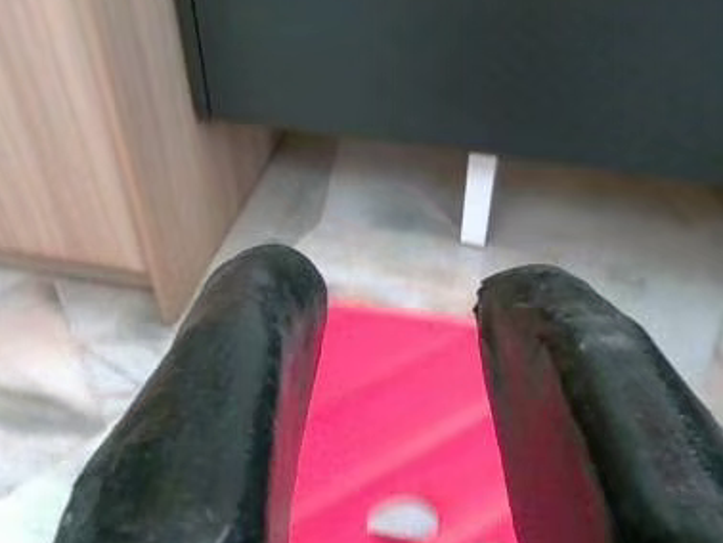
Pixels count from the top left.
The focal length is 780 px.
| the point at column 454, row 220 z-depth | 119.8 centimeters |
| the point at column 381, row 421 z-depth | 36.3 centimeters |
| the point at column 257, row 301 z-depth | 7.7 centimeters |
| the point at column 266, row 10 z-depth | 88.3 centimeters |
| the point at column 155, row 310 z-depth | 104.7 centimeters |
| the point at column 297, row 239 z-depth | 116.8 centimeters |
